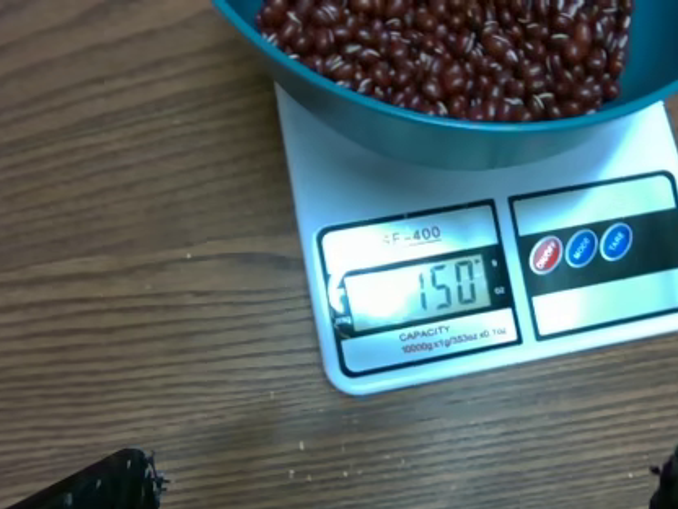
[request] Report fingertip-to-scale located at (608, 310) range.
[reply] 13.4 centimeters
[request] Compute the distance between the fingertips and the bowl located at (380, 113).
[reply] 7.8 centimeters
